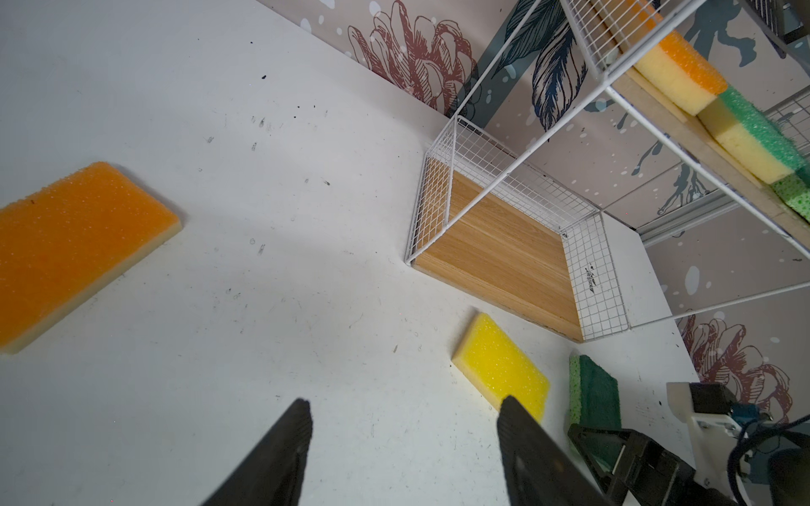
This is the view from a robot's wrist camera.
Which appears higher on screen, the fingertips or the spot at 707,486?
the fingertips
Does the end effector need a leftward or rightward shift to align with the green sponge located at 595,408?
right
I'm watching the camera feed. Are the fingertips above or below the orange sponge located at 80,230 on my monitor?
below
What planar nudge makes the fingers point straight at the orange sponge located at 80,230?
0.221m to the left; 0.009m up
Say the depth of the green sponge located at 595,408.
0.362m
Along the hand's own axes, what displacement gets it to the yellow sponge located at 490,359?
0.100m to the right; 0.159m down; 0.169m forward
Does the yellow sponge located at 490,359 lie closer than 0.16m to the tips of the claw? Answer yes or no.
no
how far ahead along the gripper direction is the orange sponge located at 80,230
0.122m
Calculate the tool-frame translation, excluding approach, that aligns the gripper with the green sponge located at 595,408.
0.247m to the right; 0.247m down
